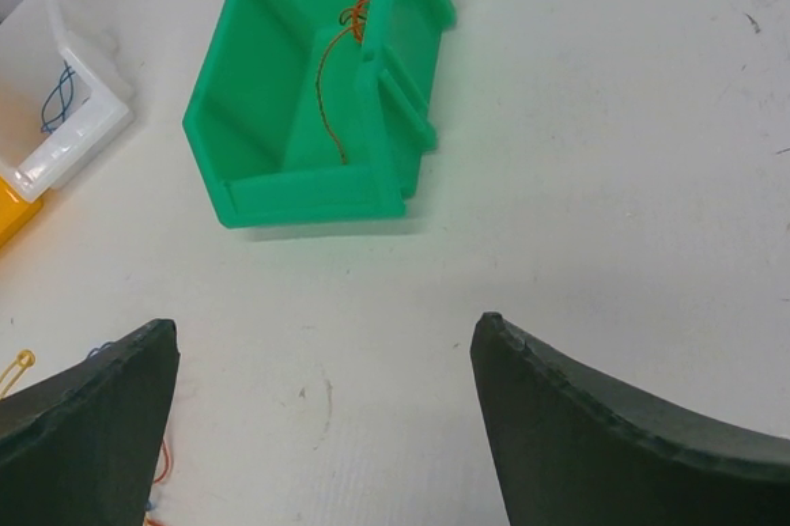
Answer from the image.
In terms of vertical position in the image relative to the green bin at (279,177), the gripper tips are further down.
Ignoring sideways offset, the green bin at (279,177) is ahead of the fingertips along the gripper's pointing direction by 15.7 cm.
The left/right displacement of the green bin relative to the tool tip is 2.7 cm left.
